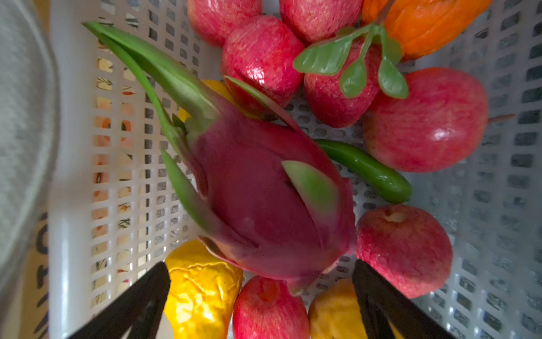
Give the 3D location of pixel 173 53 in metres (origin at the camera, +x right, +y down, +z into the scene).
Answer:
(-0.071, -0.083, 0.151)

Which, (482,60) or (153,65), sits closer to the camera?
(153,65)

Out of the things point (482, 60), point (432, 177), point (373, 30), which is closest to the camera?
point (373, 30)

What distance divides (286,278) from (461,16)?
169 millimetres

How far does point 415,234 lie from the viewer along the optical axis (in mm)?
115

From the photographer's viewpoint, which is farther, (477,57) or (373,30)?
(477,57)

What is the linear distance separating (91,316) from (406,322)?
0.170m

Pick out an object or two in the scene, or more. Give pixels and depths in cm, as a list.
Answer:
- white basket (70,175): 10.4 cm
- magenta dragon fruit (257,205): 9.3 cm

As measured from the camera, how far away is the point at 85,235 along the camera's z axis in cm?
11.0

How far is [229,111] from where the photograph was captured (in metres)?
0.108

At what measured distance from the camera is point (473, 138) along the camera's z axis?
100 mm

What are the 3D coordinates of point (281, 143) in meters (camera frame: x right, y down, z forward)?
(0.011, -0.011, 0.105)

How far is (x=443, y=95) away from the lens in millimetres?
99

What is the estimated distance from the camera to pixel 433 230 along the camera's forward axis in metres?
0.117

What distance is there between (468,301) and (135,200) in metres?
0.225

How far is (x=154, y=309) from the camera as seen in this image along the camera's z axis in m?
0.084

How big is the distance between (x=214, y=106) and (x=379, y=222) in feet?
0.429

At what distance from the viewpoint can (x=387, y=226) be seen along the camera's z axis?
125 millimetres
